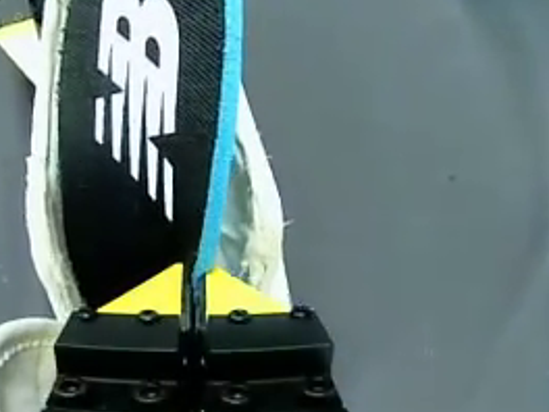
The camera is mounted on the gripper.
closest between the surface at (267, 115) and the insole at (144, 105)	the insole at (144, 105)
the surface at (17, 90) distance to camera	19.7 cm
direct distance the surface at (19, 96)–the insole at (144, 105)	14.0 cm
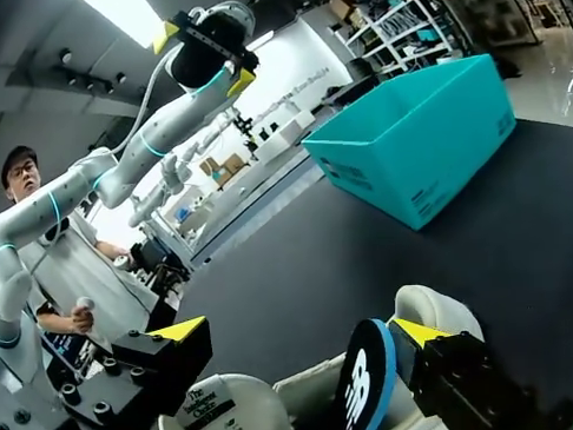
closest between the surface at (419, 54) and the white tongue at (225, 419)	the white tongue at (225, 419)
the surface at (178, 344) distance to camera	7.6 cm
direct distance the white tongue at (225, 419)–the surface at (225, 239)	113.7 cm
